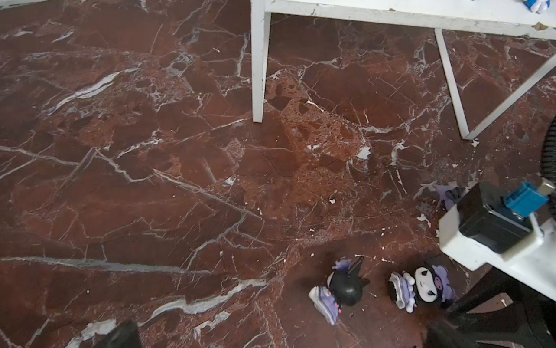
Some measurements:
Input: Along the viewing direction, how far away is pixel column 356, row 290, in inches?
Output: 10.8 inches
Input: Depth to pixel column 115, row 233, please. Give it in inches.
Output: 12.5 inches
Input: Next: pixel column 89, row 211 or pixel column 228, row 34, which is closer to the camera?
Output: pixel column 89, row 211
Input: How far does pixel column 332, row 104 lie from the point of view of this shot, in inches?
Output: 16.0 inches
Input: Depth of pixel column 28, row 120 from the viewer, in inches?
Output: 14.5 inches
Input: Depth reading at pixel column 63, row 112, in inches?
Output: 14.8 inches
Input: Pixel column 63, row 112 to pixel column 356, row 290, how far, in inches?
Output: 15.8 inches
